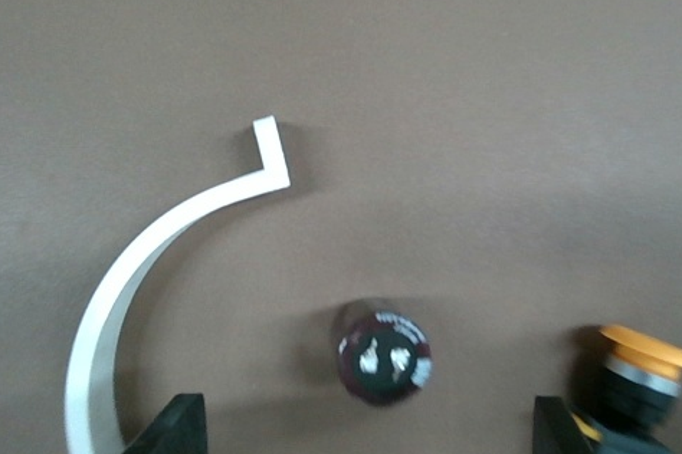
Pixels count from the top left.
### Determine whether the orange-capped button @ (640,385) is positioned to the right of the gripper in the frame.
Yes

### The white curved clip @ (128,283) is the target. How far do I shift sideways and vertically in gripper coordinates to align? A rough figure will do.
Left by 8 centimeters, up by 4 centimeters

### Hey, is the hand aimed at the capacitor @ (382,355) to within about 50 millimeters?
Yes

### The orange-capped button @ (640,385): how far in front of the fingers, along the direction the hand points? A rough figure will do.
5 centimeters

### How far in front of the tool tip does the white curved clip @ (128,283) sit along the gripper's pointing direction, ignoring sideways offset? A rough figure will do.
2 centimeters

